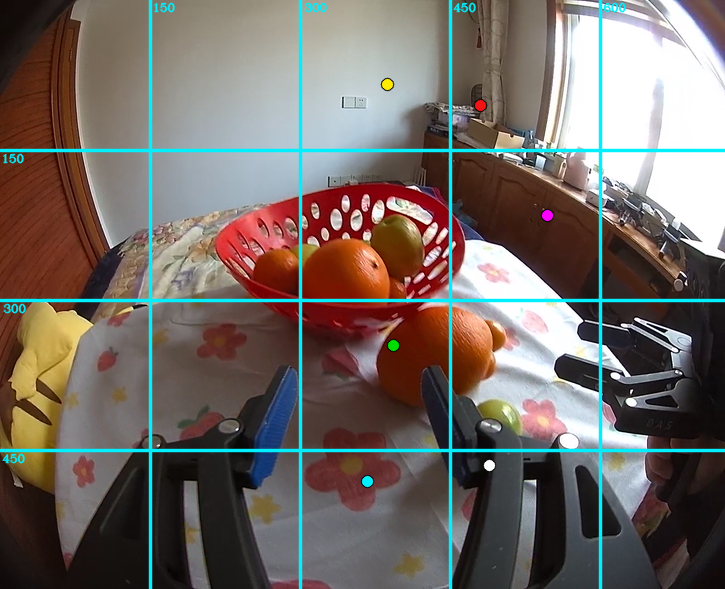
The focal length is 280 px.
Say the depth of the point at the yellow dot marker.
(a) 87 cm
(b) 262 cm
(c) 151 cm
c
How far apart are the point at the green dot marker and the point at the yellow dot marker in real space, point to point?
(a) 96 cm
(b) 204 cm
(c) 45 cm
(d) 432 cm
b
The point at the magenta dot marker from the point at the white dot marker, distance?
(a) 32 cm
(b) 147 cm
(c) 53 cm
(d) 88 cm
b
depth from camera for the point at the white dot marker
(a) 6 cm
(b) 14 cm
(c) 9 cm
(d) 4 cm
a
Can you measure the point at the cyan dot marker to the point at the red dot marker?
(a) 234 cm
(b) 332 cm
a
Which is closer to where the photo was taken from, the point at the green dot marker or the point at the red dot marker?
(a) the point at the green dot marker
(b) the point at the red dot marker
a
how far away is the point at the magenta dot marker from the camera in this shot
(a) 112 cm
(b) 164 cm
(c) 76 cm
a
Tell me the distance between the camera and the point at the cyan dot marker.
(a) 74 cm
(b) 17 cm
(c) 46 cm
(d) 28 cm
b
